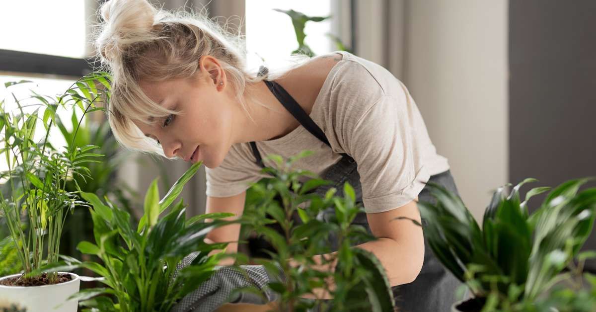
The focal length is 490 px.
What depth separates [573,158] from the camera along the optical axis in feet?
7.45

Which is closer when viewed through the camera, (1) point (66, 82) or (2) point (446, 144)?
(1) point (66, 82)

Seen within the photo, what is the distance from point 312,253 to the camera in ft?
1.52

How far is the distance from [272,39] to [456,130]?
119 centimetres

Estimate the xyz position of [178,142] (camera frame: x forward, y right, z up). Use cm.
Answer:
(105, -25, 3)

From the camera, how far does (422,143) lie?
121 cm

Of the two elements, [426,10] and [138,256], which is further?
[426,10]

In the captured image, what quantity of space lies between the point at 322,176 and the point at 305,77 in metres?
0.26

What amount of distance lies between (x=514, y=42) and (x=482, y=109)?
0.42 meters

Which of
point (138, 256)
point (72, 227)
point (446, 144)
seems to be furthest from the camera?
point (446, 144)

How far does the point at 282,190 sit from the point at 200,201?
179 cm

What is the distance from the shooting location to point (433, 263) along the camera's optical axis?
1215 mm

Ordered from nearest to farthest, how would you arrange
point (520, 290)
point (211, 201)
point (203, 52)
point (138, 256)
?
point (520, 290) → point (138, 256) → point (203, 52) → point (211, 201)

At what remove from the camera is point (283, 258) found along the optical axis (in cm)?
46

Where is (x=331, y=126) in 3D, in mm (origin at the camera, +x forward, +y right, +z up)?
(1082, 72, 64)

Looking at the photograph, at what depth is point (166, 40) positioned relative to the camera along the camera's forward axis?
1.03 metres

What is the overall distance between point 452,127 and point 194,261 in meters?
2.47

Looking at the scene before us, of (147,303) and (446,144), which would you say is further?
(446,144)

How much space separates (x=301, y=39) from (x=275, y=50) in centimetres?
58

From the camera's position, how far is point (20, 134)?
29.5 inches

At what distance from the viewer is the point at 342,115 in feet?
3.37

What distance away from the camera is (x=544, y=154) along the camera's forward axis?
2371 mm

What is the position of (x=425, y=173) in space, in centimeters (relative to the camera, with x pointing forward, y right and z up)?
(104, 27, -4)
